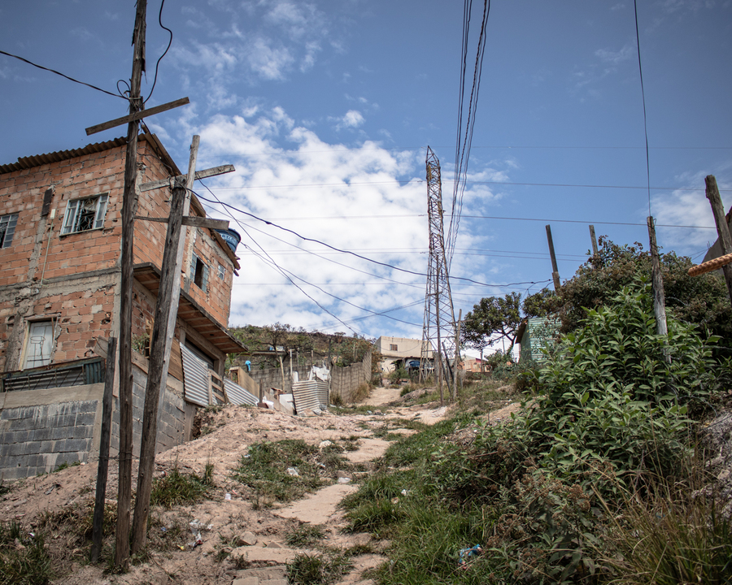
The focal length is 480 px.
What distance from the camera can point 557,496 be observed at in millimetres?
3875

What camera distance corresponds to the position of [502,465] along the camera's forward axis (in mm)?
5574

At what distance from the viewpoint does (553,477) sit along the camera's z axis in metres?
4.37

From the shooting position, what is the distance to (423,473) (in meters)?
6.68

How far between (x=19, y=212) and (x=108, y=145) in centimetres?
299

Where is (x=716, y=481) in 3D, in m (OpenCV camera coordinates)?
(2.96, 1.60, 4.03)

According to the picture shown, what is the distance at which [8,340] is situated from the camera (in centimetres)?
1116

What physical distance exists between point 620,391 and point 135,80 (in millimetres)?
6868

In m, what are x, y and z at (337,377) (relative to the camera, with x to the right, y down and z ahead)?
(-1.52, 4.60, 25.77)

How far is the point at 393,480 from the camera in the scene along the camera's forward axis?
23.2 ft

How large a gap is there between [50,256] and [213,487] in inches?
318

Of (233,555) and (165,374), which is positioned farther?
(165,374)

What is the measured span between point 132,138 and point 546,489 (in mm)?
5858

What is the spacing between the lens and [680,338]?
18.2 ft

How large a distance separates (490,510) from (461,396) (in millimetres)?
13068

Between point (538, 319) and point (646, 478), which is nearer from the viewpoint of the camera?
point (646, 478)

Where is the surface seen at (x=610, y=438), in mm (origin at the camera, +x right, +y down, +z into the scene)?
(2348, 1403, 4578)

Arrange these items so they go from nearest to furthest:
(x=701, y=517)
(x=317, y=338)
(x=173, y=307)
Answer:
1. (x=701, y=517)
2. (x=173, y=307)
3. (x=317, y=338)

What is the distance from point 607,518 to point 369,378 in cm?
2840

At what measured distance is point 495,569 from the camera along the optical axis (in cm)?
396

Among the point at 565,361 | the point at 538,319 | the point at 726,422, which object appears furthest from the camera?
the point at 538,319

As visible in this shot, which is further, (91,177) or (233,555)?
(91,177)

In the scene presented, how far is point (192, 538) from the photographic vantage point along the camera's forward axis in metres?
5.62
